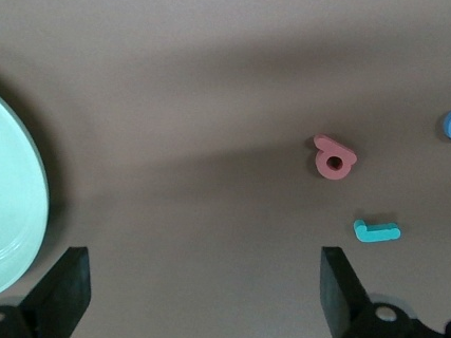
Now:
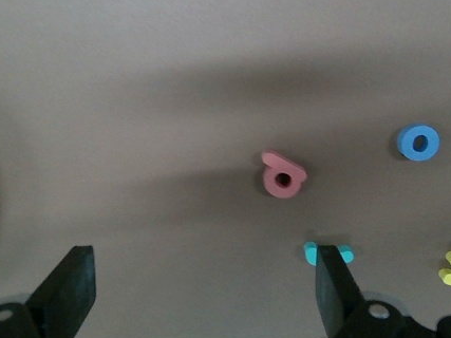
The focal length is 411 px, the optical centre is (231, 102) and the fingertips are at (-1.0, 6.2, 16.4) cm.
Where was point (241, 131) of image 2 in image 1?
[294, 117]
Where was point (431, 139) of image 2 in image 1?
out of view
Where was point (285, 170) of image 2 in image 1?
[336, 153]
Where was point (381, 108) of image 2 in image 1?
[428, 93]
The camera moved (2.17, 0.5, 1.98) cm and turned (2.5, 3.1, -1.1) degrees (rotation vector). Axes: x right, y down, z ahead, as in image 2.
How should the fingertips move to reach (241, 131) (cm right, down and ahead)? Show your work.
Same point in image 1: (294, 117)
Lens distortion: small
With the camera's turn undone = (294, 117) rotated by (-2.5, -3.1, 1.1) degrees = (271, 136)
Shift in x = 271 − 241 = 30 px
Pixels from centre = 271 − 231 = 40 px
Depth = (focal length × move right − pixels from centre × move ahead) ÷ shift = (411 × 2.17 − 40 × 1.98) ÷ 30 = (891.87 − 79.2) ÷ 30 = 812.67 ÷ 30 = 27.1 cm
Right of the camera = (x − centre x) × depth ÷ focal length = (241 − 231) × 27.1 ÷ 411 = 0.7 cm
Down from the camera = (y − centre y) × depth ÷ focal length = (131 − 102) × 27.1 ÷ 411 = 1.9 cm
From the fingertips = (right, down, depth) − fingertips = (0.7, 1.9, 27.1) − (-1.0, 6.2, 16.4) = (1.7, -4.3, 10.7) cm
If I closed now, would that point be between the fingertips? no
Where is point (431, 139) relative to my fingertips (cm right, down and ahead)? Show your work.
Same point in image 1: out of view, so can't triangulate
Estimated depth ≈ 26.2 cm
Right of the camera ≈ 12.9 cm
Down from the camera ≈ 2.4 cm
From the fingertips = (right, down, depth) − fingertips = (12.9, 2.4, 26.2) − (-1.0, 6.2, 16.4) = (13.9, -3.8, 9.8) cm
If I closed now, would that point be between the fingertips? no
